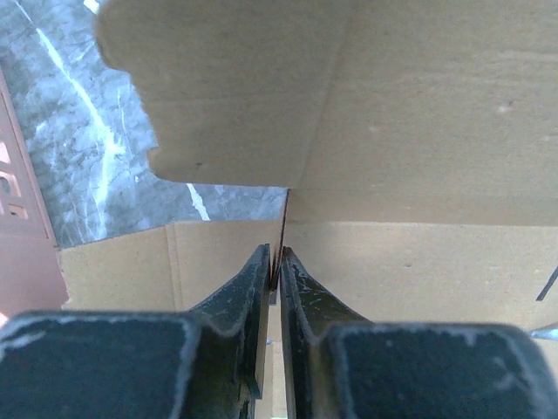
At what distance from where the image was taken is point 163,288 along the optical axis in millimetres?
178

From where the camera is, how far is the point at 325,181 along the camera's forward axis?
0.11 meters

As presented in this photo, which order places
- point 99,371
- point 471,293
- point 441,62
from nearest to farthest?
point 99,371, point 441,62, point 471,293

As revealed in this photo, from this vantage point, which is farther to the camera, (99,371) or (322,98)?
(322,98)

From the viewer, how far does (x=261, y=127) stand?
0.09 metres

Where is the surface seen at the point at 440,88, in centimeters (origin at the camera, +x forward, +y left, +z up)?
(8.7, -4.2, 3.2)

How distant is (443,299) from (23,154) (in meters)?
0.28

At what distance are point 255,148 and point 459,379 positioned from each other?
7.8 centimetres

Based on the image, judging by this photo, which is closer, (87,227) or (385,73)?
(385,73)

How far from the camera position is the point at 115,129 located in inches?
8.89

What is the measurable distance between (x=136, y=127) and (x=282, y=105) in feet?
0.57

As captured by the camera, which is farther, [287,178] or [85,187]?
[85,187]

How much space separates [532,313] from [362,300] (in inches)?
4.67

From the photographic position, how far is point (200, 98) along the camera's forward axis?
3.24 inches

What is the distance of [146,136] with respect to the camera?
22.8cm

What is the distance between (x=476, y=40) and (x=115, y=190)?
210 millimetres

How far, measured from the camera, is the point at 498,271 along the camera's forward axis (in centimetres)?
20.4

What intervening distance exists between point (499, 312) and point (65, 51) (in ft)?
1.10

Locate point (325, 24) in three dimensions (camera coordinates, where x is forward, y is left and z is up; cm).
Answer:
(7.0, -1.0, 3.9)

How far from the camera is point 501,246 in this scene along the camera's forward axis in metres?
0.19

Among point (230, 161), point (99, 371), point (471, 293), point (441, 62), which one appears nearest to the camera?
point (99, 371)

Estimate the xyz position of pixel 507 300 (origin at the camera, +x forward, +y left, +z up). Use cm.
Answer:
(21.5, -14.6, -5.7)

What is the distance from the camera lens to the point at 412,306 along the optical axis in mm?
209
